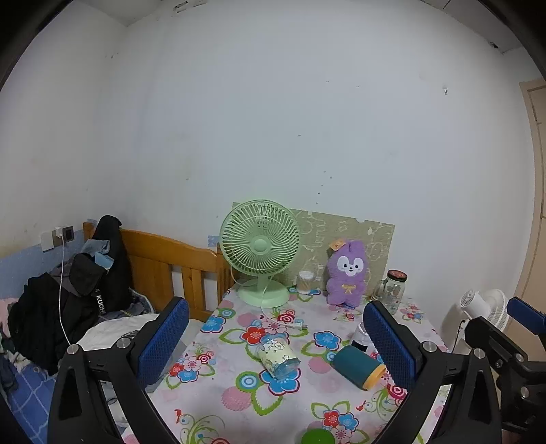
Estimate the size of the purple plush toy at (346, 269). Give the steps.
Real size ≈ 21.8 cm
Edges: (346, 304), (347, 240)
Size in pixels = √((347 - 346)² + (304 - 240)²) = 64 px
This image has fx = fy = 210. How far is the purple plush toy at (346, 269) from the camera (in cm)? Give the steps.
Distance = focal length × real size / size in pixels = 210 × 21.8 / 64 = 71.5 cm
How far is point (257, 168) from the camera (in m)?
0.705
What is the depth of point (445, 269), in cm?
68.3
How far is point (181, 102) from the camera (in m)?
0.666
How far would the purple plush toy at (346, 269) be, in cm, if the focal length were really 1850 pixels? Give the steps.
Distance = focal length × real size / size in pixels = 1850 × 21.8 / 64 = 630.2 cm
